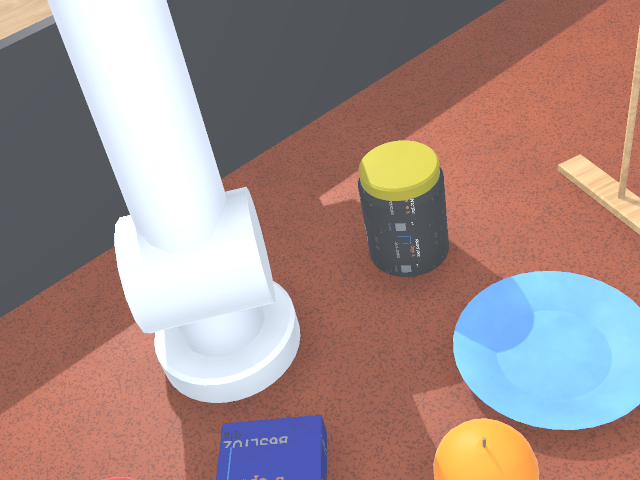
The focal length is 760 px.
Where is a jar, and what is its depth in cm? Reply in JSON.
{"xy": [404, 208], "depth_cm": 68.4}
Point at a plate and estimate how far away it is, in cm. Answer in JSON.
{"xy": [552, 350], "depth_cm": 65.8}
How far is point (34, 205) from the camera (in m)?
0.835
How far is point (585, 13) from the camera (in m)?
1.055
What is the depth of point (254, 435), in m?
0.619
